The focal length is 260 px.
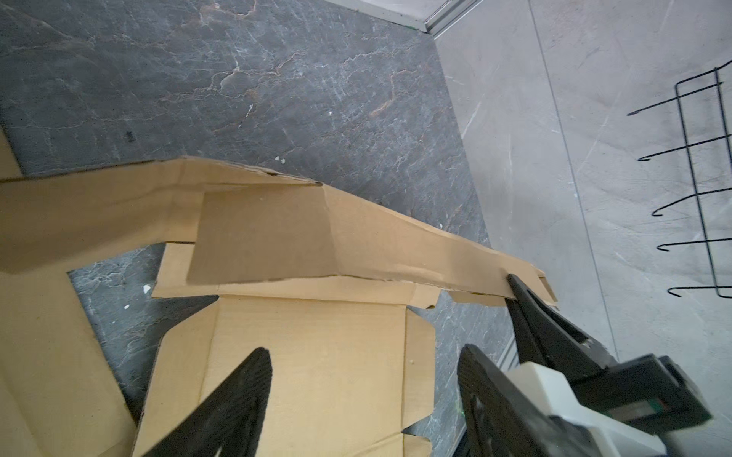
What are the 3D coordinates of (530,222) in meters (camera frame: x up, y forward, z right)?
(-0.015, 0.617, 0.399)

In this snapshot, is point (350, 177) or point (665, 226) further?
point (665, 226)

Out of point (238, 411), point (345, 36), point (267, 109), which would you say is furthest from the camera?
point (345, 36)

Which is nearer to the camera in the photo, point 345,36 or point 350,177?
point 350,177

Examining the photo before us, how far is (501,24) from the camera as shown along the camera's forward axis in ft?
1.79

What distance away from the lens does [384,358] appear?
1.180 ft

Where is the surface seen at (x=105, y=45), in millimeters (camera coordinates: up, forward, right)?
(135, 217, -221)

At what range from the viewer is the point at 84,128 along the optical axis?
0.20 metres

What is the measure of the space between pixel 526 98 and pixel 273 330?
24.95 inches

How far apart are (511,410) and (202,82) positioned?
1.091 ft

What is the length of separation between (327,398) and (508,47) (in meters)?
0.69

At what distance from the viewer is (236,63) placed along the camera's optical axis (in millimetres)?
288

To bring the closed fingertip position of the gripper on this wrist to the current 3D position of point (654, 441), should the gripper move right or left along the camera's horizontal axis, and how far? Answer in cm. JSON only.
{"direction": "right", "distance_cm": 14.9}

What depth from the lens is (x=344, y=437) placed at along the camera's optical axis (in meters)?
0.30

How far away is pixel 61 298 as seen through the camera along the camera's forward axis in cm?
18.1

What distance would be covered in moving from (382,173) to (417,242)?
273 mm

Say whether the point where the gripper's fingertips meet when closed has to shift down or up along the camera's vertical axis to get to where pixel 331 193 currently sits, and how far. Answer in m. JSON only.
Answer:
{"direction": "up", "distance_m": 0.061}

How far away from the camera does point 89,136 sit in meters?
0.20

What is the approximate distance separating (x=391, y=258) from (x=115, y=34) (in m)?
0.30

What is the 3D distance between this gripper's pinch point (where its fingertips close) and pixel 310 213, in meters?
0.06

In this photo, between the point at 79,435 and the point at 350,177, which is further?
the point at 350,177

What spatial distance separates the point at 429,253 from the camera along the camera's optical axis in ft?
0.52

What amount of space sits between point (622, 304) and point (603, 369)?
0.57 meters

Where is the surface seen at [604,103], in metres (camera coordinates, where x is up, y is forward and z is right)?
(0.196, 0.475, 0.444)

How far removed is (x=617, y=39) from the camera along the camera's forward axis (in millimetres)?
441

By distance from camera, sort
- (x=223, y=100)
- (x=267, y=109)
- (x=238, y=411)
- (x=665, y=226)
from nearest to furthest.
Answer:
(x=238, y=411), (x=223, y=100), (x=267, y=109), (x=665, y=226)

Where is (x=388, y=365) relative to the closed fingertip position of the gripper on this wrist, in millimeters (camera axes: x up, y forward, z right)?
(-147, 269, 34)
